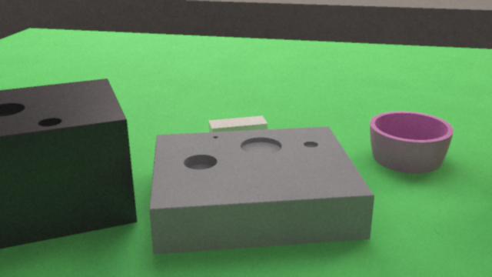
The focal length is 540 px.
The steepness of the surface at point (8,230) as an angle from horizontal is 90 degrees.
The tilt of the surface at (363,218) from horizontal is 90 degrees.
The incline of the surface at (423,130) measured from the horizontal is 81 degrees.
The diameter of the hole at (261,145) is 3.1 cm.
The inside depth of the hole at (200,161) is 0.8 cm.
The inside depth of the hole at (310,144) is 0.3 cm.
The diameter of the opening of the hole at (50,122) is 1.4 cm.
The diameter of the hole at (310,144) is 1.1 cm.
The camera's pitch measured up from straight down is 66 degrees.
